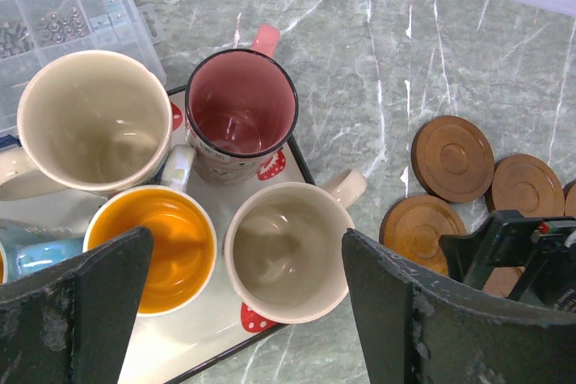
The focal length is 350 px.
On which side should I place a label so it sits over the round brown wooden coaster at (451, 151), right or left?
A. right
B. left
A
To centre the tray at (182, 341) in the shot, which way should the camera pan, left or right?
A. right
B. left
B
